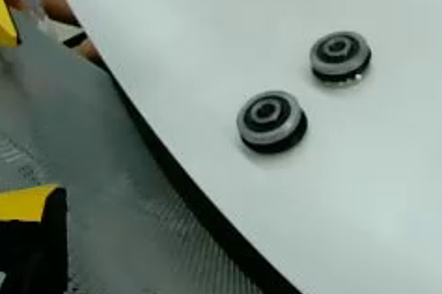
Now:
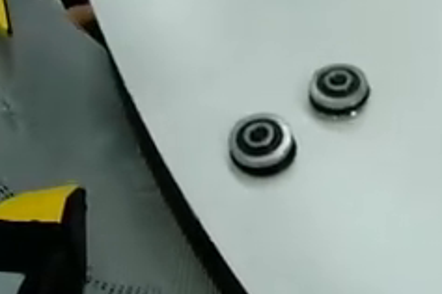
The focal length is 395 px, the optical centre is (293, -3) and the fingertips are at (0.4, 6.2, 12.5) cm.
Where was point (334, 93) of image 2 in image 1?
[335, 59]
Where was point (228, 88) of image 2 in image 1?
[228, 79]
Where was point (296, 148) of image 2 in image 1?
[305, 120]
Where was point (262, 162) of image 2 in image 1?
[272, 137]
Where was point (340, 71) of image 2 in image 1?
[338, 38]
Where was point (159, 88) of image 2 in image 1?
[161, 93]
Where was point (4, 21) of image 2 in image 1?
[12, 31]
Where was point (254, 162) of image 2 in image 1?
[264, 139]
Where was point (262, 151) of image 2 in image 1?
[270, 126]
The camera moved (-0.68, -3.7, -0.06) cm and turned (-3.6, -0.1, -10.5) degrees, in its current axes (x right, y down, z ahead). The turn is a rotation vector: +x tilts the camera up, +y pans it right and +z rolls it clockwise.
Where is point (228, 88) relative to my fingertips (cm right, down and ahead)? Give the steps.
Match in image 1: (228, 79)
Lens distortion: small
Without the rotation = (228, 79) rotated by (3.6, 0.1, 10.5) degrees = (218, 41)
Parallax in y = 41 - 88 = -47 px
Pixels from centre = 41 - (-3) = 44 px
Depth = (focal length * move down - pixels from centre * move ahead) / parallax = (395 * (-3.7) - 44 * (-0.06)) / (-47) = (-1461.5 - (-2.64)) / (-47) = -1458.86 / (-47) = 31.0 cm
Right of the camera ≈ -5.2 cm
Down from the camera ≈ 7.3 cm
From the fingertips = (right, down, depth) - fingertips = (-5.2, 7.3, 31.0) - (0.4, 6.2, 12.5) = (-5.6, 1.1, 18.5) cm
Between the fingers? no
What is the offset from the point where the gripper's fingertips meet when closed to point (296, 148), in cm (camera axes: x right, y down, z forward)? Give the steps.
Match in image 1: (305, 120)
Lens distortion: too large to triangulate
Depth ≈ 24.3 cm
Right of the camera ≈ 0.2 cm
Down from the camera ≈ 9.8 cm
From the fingertips = (right, down, depth) - fingertips = (0.2, 9.8, 24.3) - (0.4, 6.2, 12.5) = (-0.2, 3.6, 11.8) cm
Between the fingers? no
